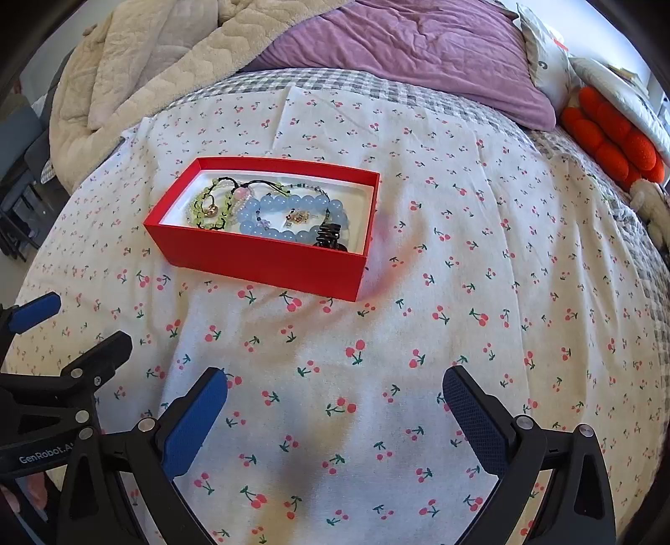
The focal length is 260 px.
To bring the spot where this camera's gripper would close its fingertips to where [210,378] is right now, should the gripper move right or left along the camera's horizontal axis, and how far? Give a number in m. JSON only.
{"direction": "left", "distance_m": 0.052}

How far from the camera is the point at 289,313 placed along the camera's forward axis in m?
0.189

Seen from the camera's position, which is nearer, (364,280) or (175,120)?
(364,280)

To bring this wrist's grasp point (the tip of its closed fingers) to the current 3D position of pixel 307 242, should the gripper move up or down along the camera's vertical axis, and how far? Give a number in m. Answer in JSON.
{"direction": "up", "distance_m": 0.073}

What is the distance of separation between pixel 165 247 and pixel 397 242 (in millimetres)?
204

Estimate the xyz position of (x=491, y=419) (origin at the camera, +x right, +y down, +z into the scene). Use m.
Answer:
(0.051, 0.040, 0.066)

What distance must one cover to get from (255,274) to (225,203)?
2.69 inches

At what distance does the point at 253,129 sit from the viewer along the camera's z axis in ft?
0.987

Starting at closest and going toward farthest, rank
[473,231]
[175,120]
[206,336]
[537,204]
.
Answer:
1. [206,336]
2. [473,231]
3. [537,204]
4. [175,120]

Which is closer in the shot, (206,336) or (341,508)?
(341,508)

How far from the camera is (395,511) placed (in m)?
0.121

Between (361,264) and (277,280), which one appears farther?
(277,280)

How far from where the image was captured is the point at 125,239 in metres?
0.216

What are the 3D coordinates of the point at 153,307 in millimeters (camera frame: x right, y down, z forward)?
(-159, 10, 184)

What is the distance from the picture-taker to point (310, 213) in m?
0.194

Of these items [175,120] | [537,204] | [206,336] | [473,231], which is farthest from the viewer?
[175,120]

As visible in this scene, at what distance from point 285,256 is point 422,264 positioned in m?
0.115

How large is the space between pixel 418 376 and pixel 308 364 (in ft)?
0.254

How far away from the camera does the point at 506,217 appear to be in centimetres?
24.0

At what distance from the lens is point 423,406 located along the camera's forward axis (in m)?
0.159

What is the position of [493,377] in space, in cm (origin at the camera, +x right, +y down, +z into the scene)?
(12.3, 6.4, 16.8)

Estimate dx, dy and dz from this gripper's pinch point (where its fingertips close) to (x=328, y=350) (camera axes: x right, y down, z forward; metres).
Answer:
(-0.006, 0.001, 0.046)

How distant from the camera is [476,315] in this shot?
0.630 feet

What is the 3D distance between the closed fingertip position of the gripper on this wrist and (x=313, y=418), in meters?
0.052

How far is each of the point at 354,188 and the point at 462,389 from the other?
0.173 meters

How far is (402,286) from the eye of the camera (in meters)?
0.200

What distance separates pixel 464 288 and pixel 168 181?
1.131 feet
